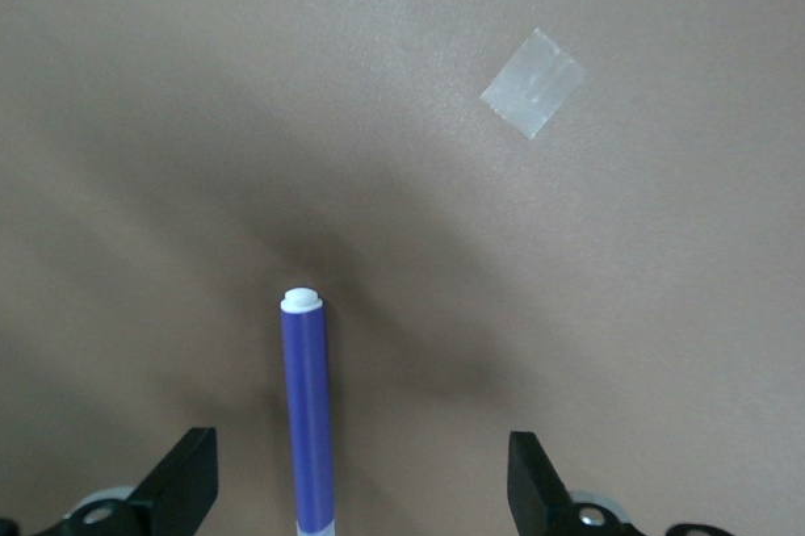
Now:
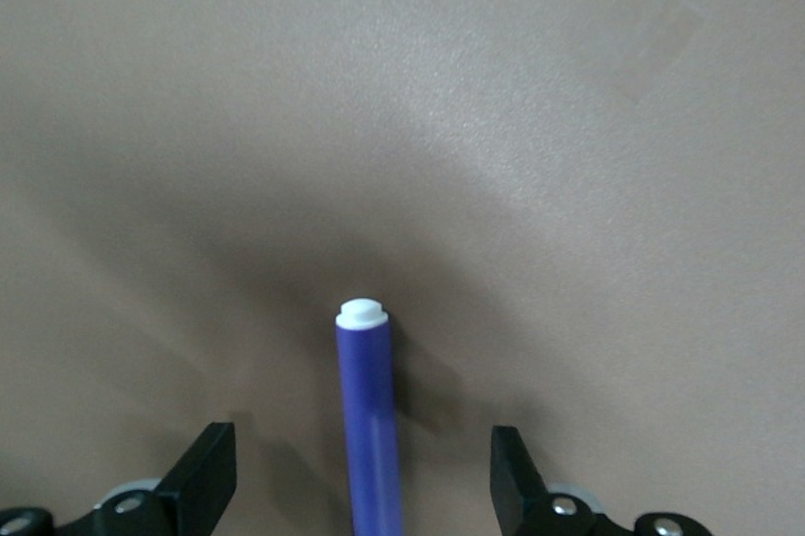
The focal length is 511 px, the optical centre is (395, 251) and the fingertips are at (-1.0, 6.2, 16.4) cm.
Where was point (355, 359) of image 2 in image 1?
[295, 338]
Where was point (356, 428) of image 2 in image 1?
[295, 404]
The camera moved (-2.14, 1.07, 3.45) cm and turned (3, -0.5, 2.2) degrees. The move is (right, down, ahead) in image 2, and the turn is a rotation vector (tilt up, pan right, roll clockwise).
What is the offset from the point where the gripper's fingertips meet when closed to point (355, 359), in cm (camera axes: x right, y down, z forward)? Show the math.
Same point in image 1: (295, 338)
Lens distortion: small
Corrected for the turn = (295, 338) rotated by (-3, 0.5, -2.2) degrees = (303, 369)
Shift in x = 303 - 355 = -52 px
Pixels from centre = 303 - 395 = -92 px
Depth = (focal length * move right - pixels from centre * move ahead) / shift = (511 * (-2.14) - (-92) * 3.45) / (-52) = (-1093.54 - (-317.4)) / (-52) = -776.14 / (-52) = 14.9 cm
Right of the camera = (x - centre x) * depth / focal length = (355 - 395) * 14.9 / 511 = -1.2 cm
Down from the camera = (y - centre y) * depth / focal length = (359 - 251) * 14.9 / 511 = 3.1 cm
From the fingertips = (right, down, depth) - fingertips = (-1.2, 3.1, 14.9) - (-1.0, 6.2, 16.4) = (-0.2, -3.1, -1.5) cm
Would the fingertips close on that exact spot? no
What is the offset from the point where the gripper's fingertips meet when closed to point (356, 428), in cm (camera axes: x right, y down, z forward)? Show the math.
Same point in image 1: (295, 404)
Lens distortion: small
Corrected for the turn = (295, 404) rotated by (-3, 0.5, -2.2) degrees = (304, 437)
Shift in x = 304 - 356 = -52 px
Pixels from centre = 304 - 395 = -91 px
Depth = (focal length * move right - pixels from centre * move ahead) / shift = (511 * (-2.14) - (-91) * 3.45) / (-52) = (-1093.54 - (-313.95)) / (-52) = -779.59 / (-52) = 15.0 cm
Right of the camera = (x - centre x) * depth / focal length = (356 - 395) * 15.0 / 511 = -1.1 cm
Down from the camera = (y - centre y) * depth / focal length = (428 - 251) * 15.0 / 511 = 5.2 cm
From the fingertips = (right, down, depth) - fingertips = (-1.1, 5.2, 15.0) - (-1.0, 6.2, 16.4) = (-0.1, -1.0, -1.4) cm
Would the fingertips close on that exact spot? maybe
